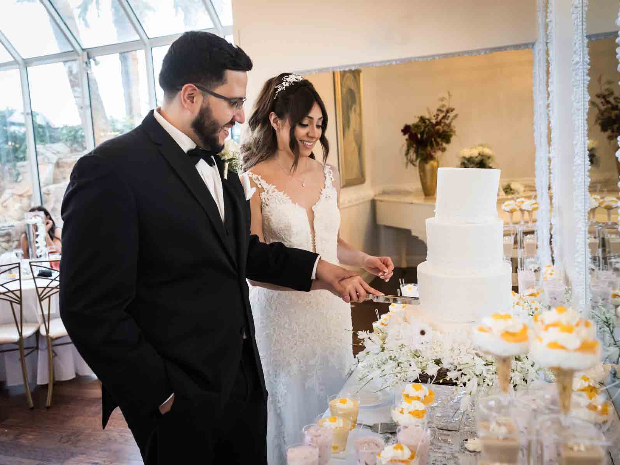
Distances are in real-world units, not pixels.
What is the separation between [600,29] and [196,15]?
561cm

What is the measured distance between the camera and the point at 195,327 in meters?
1.55

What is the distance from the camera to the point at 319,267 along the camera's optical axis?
2.23 meters

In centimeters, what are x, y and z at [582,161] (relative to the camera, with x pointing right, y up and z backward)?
(94, 25, -191)

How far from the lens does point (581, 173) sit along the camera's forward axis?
1945 mm

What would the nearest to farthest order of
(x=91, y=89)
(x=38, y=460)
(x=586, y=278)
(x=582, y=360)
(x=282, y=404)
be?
(x=582, y=360), (x=586, y=278), (x=282, y=404), (x=38, y=460), (x=91, y=89)

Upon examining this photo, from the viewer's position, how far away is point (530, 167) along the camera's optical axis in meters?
4.18

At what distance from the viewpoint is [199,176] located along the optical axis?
1.60 meters

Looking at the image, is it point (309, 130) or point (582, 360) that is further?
point (309, 130)

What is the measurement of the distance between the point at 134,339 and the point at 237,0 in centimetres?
409

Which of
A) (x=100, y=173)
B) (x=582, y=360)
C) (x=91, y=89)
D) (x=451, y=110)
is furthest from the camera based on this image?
(x=91, y=89)

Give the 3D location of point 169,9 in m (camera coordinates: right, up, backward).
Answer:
(-1.61, 2.57, -6.43)

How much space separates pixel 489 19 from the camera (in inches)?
158

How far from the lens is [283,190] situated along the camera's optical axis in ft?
8.44

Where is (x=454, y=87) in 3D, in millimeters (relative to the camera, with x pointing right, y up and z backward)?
(1157, 1163, -4434)

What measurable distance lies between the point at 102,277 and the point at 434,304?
98cm

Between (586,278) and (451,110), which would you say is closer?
(586,278)

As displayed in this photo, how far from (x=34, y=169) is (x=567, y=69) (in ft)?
22.6

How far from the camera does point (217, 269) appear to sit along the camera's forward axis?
1588 mm

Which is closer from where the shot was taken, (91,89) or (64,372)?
(64,372)

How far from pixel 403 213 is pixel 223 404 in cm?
326

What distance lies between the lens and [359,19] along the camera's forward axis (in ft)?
14.4

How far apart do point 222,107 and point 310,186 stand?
1077mm
